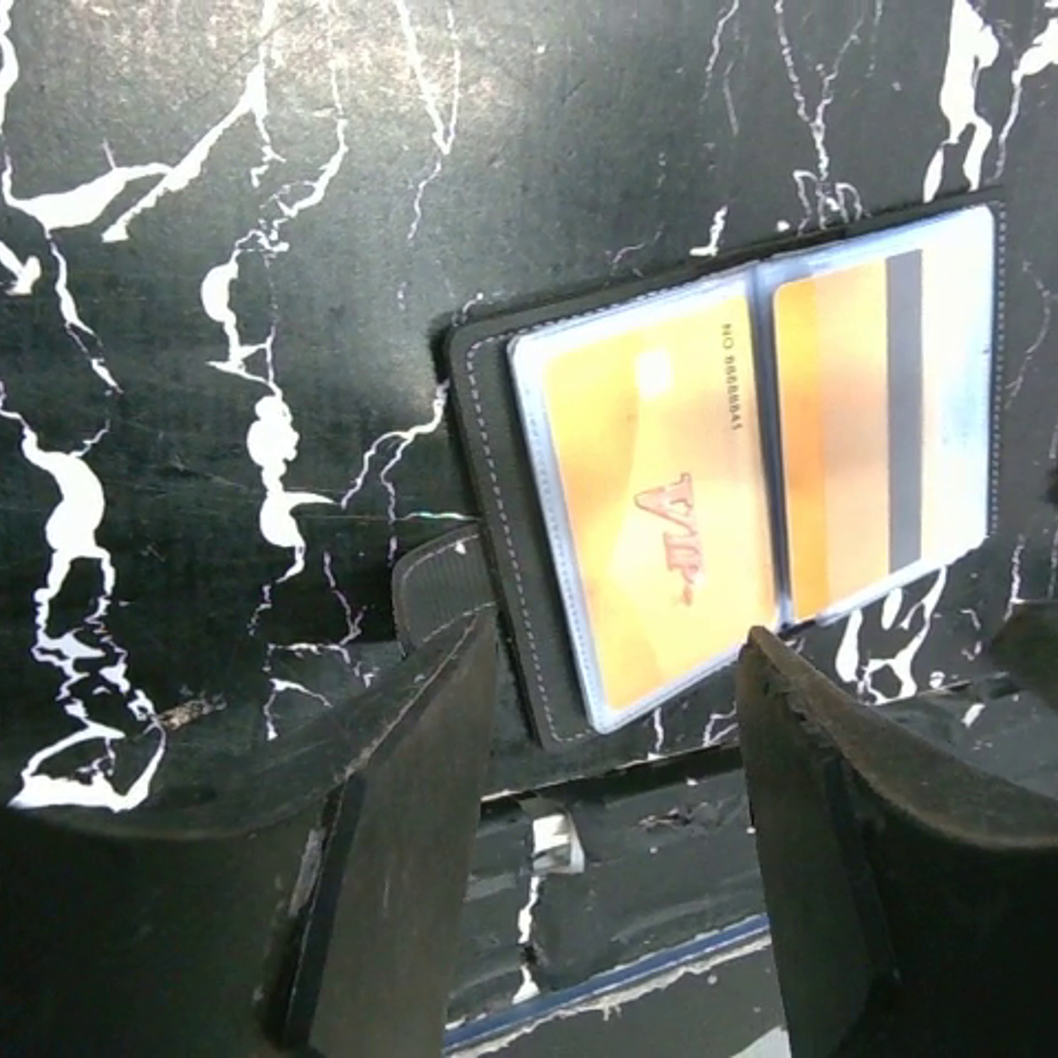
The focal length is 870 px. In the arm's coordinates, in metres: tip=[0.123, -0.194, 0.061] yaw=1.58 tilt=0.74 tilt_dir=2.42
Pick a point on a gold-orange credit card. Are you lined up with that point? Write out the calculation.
Gold-orange credit card: at (635, 395)
Where the gripper would land if lowered straight down: (508, 562)
Gap right in the image: about 0.028 m
Gap up in the image: about 0.034 m
Image right, in the arm's axes = (cos(yaw), sin(yaw)) = (cos(1.58), sin(1.58)) = (-0.009, 1.000)
Image up, in the arm's axes = (-sin(yaw), cos(yaw)) = (-1.000, -0.009)
Move = gap right * image right + gap up * image up = 0.028 * (-0.009, 1.000) + 0.034 * (-1.000, -0.009) = (-0.034, 0.028) m
New position = tip + move = (0.123, -0.194) + (-0.034, 0.028) = (0.089, -0.166) m
Distance to move = sqrt((-0.034)^2 + 0.028^2) = 0.044 m
Lined up (within 0.02 m)? 0.044 >= 0.02, so no
